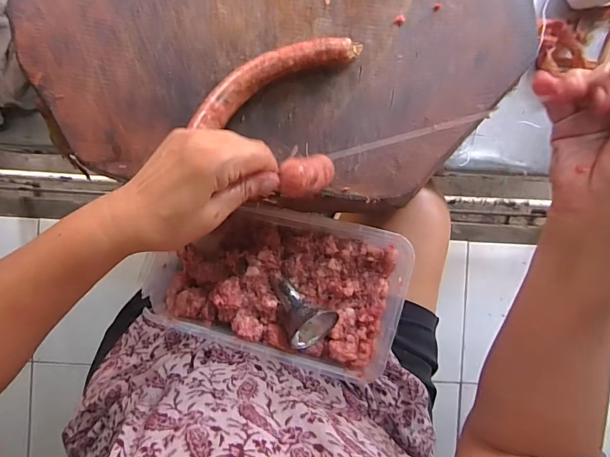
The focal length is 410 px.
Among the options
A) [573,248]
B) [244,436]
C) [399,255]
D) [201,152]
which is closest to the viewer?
[201,152]

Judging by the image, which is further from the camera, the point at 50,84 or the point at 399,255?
the point at 399,255

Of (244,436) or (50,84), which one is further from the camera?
(50,84)

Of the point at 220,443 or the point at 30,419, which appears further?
the point at 30,419

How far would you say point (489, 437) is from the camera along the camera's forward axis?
0.381m

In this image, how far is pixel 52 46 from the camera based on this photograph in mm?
346

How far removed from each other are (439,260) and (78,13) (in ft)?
1.511

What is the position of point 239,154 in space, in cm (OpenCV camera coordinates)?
(-4.4, -5.0, 27.1)

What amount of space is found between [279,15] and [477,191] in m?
1.019

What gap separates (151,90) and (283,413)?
30.4cm

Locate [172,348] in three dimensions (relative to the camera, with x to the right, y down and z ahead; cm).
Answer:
(-14.7, 13.3, 43.8)

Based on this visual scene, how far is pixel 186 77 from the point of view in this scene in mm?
362

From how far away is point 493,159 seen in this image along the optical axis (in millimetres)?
495

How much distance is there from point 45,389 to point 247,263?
40.23 inches

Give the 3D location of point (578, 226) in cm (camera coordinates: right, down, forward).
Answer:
(19.8, -0.2, 31.5)

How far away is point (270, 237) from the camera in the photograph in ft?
1.458

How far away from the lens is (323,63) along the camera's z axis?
360 mm

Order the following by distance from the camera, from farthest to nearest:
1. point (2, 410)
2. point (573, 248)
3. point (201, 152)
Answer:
1. point (2, 410)
2. point (573, 248)
3. point (201, 152)

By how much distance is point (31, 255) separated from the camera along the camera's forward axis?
0.892 feet

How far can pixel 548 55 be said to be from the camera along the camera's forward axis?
47.4 cm

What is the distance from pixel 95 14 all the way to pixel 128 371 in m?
0.360

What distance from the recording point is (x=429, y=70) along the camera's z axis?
387 mm

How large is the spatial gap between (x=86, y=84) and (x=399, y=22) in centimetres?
29.0
